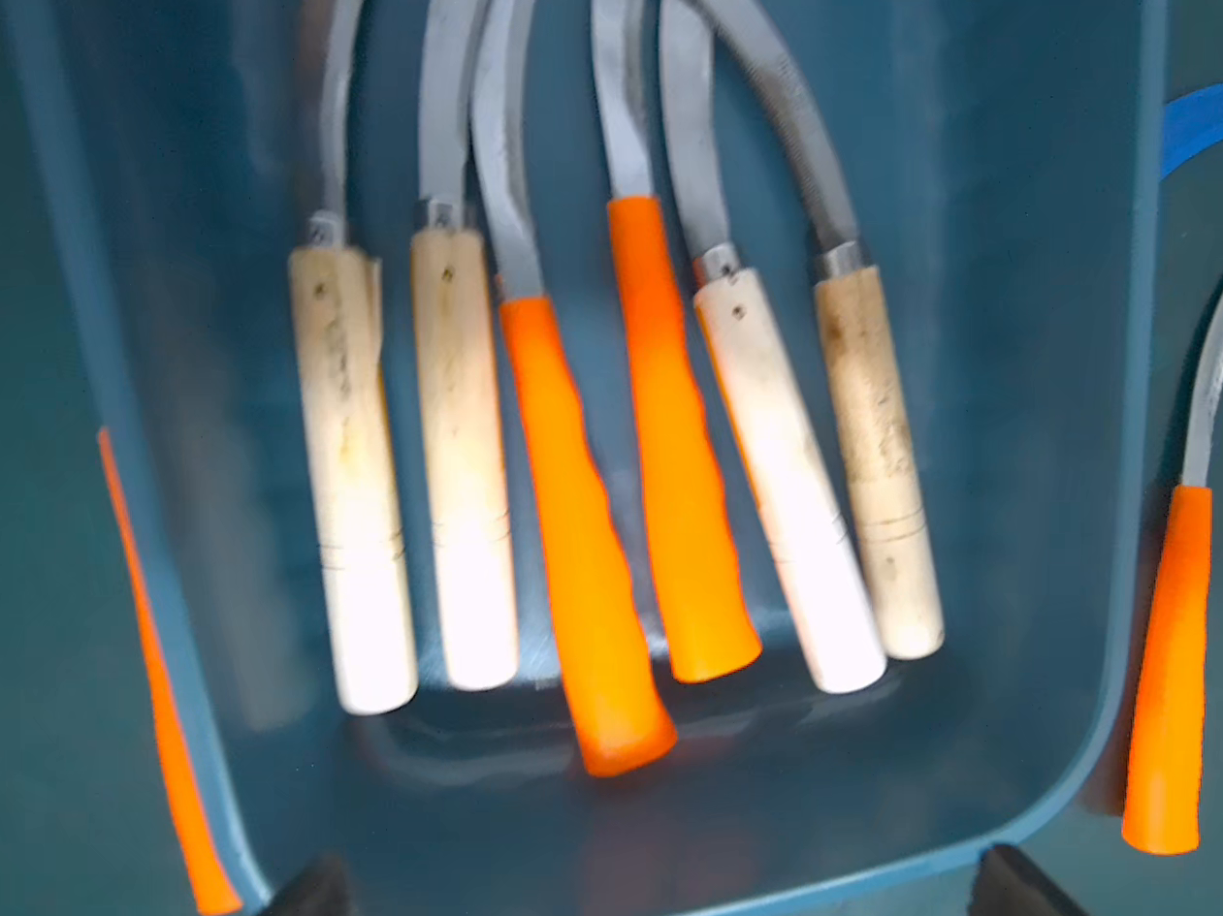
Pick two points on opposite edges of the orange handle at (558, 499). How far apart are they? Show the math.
True size ~ 14.3 cm
Endpoints: (503, 305), (635, 767)
Size in pixels = sqrt((635 - 503)**2 + (767 - 305)**2) = 480 px
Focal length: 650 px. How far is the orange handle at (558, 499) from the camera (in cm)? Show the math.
Distance = focal length * true size / size in pixels = 650 * 14.3 / 480 = 19.4 cm
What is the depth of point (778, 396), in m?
0.196
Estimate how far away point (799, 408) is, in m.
0.199
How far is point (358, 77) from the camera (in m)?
0.189
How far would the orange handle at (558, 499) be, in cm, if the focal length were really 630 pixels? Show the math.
Distance = focal length * true size / size in pixels = 630 * 14.3 / 480 = 18.8 cm
